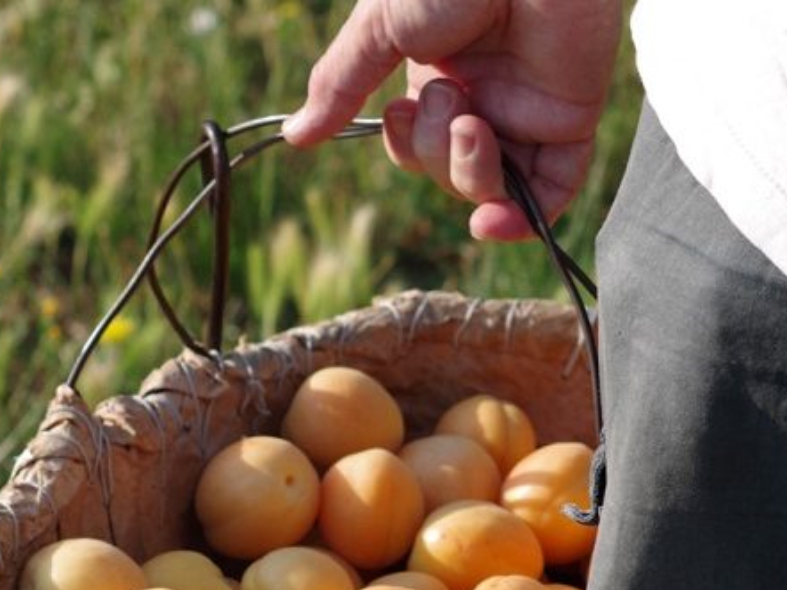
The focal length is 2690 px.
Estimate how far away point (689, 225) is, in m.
0.75
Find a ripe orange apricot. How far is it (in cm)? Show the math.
Pixel: (474, 546)
Edges: (410, 549), (538, 546)
Apparent span = sqrt((538 - 410)^2 + (549 - 546)^2) = 128 px
Actual span ≈ 4.8 cm
Depth = focal length * actual span / apparent span = 2690 * 4.8 / 128 = 100.9 cm
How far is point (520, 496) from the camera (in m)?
1.04
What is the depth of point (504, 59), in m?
0.91
